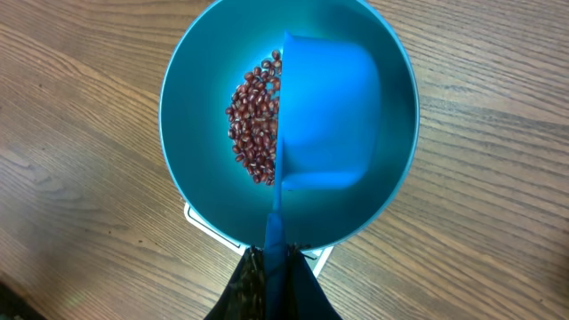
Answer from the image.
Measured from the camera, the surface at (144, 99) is 0.329 metres away.
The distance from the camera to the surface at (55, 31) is 0.361 metres.
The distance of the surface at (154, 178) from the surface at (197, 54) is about 0.185 metres.
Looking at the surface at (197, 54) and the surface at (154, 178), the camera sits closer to the surface at (197, 54).
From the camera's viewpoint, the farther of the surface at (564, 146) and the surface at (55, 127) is the surface at (55, 127).
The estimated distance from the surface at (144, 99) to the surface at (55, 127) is 0.152 metres.
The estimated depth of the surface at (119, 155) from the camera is 0.347 metres.
